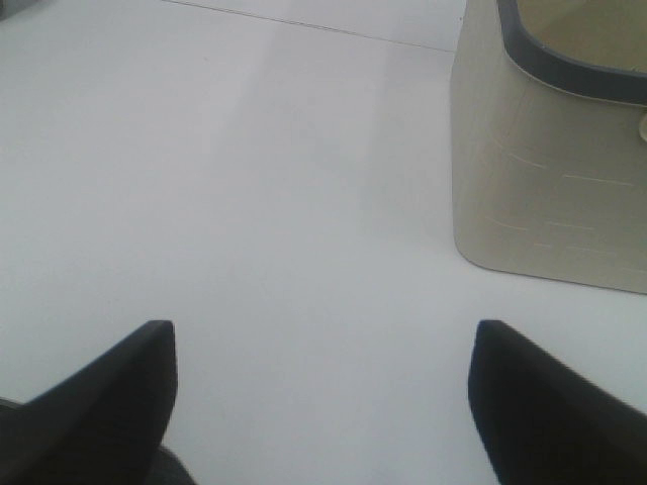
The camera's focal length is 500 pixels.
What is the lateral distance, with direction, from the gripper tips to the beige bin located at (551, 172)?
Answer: right: 16.3 cm
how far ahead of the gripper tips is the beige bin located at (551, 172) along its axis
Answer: 24.0 cm
